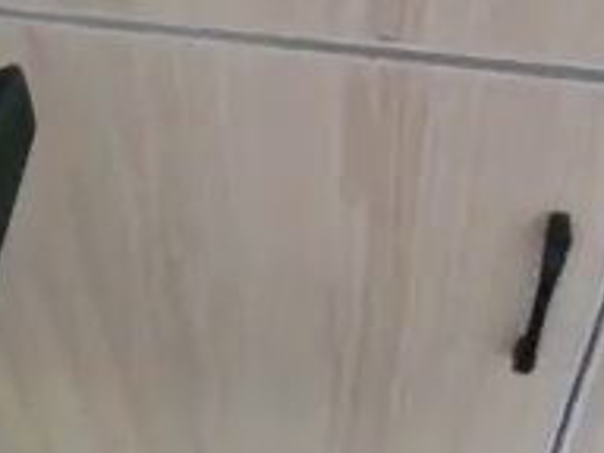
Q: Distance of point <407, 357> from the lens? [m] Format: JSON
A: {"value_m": 0.643}
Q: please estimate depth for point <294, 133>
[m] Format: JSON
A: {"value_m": 0.496}
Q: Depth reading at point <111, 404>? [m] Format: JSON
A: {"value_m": 0.753}
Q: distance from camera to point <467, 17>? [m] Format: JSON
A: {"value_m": 0.419}
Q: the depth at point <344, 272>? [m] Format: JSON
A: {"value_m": 0.583}
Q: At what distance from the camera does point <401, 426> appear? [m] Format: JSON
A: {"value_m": 0.719}
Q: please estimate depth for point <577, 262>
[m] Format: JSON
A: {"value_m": 0.546}
